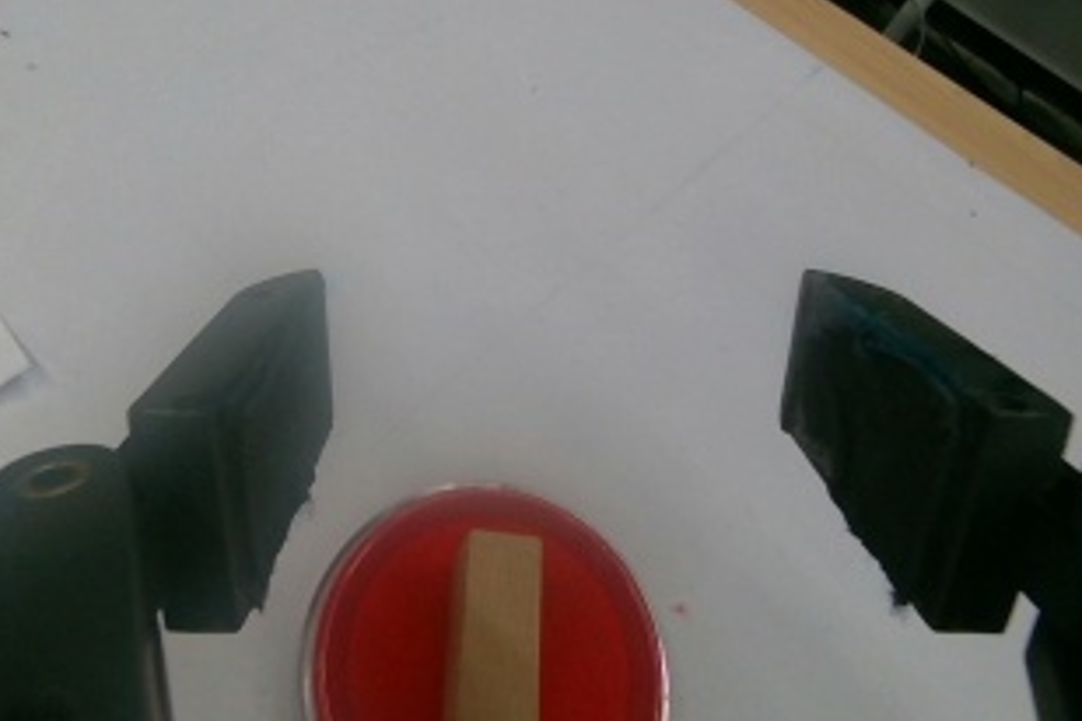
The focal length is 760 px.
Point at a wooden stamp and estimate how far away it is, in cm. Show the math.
Position in the image: (498, 624)
Edge pixels: (455, 624), (539, 627)
Apparent size = sqrt((539 - 455)^2 + (627 - 624)^2) = 84 px
Real size ≈ 1.6 cm
Distance from the camera = focal length * real size / apparent size = 760 * 1.6 / 84 = 14.5 cm
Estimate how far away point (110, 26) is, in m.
0.264
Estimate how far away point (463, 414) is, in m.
0.209
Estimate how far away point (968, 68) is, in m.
1.496
